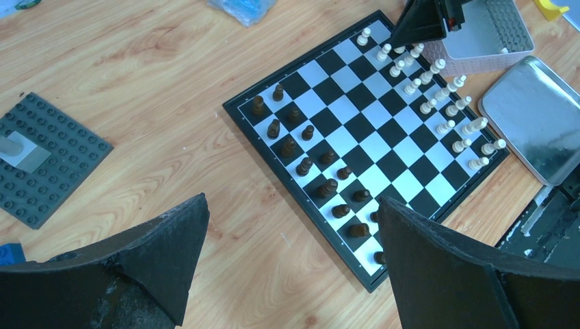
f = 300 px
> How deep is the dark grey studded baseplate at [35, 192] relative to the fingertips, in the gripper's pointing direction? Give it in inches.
4.6 inches.
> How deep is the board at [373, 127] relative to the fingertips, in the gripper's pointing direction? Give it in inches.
9.4 inches.
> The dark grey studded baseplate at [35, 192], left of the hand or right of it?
Left.
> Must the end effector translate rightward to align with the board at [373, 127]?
Yes.
